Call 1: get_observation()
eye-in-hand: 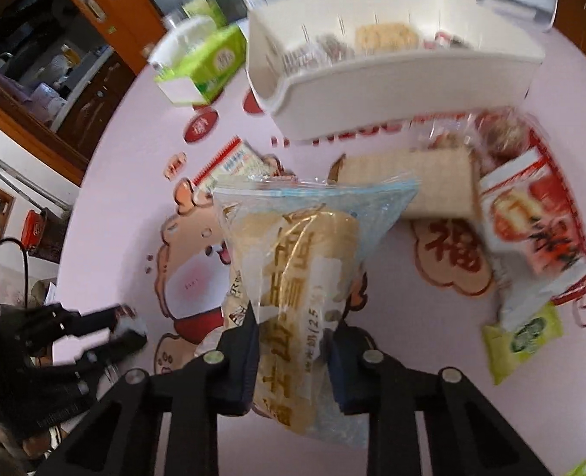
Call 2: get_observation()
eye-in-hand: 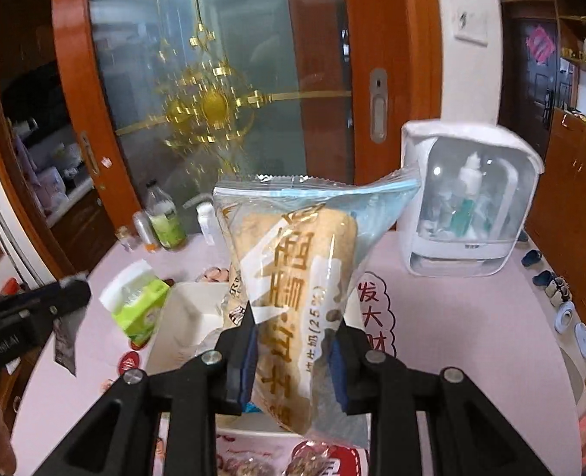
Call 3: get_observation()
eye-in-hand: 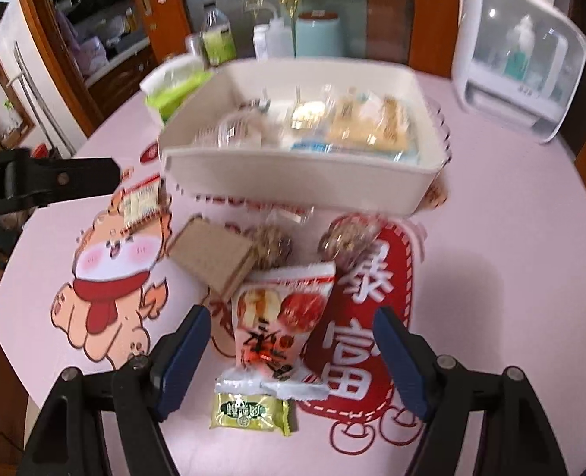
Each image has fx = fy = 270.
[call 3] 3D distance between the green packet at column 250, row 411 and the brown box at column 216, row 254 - 14 cm
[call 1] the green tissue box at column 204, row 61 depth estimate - 29 cm
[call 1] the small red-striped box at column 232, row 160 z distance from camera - 25 cm
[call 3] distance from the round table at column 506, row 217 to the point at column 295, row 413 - 34 cm
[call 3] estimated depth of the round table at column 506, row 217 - 26 cm
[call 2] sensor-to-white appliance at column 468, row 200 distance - 39 cm
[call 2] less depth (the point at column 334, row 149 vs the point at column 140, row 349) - The point at column 140, row 349
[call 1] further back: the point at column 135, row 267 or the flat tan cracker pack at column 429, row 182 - The point at column 135, row 267
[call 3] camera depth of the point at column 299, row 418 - 18 cm
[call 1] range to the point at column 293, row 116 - 21 cm
